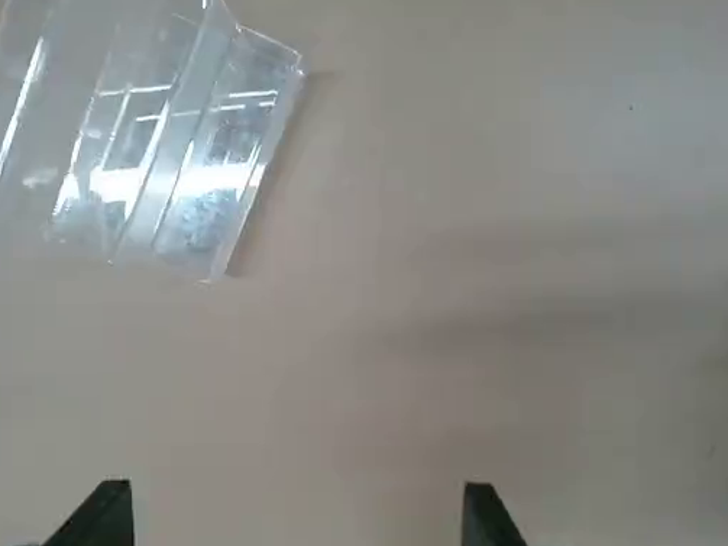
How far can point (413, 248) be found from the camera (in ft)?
2.035

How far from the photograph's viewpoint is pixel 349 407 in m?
0.638

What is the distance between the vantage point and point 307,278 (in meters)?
0.620

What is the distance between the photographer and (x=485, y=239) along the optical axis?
0.622 metres

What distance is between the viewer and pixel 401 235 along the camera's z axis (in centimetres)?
61.8

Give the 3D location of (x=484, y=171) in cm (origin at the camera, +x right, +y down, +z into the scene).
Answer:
(12.7, -10.7, 61.4)

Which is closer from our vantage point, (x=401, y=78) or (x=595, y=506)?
(x=401, y=78)

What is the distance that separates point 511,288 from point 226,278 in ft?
1.033

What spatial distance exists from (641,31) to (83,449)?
76.7cm

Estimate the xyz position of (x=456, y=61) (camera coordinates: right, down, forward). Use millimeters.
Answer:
(95, -218, 601)

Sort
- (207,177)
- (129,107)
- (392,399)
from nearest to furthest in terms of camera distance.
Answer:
(129,107) < (207,177) < (392,399)

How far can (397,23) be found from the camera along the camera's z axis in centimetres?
59.5

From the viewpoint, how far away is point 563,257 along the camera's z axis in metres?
0.626

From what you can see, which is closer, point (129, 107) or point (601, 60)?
point (129, 107)

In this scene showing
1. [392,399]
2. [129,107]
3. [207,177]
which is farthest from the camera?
[392,399]

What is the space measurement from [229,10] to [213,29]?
0.039 m

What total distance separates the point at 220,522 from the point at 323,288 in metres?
0.311

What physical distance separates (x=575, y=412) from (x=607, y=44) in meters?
0.395

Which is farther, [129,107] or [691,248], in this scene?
[691,248]

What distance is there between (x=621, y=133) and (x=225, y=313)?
467 millimetres

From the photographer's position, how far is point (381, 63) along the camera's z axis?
599 millimetres

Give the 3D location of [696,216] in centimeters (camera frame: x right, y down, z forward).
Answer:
(35.7, -6.0, 62.6)

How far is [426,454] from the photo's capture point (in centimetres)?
64.6
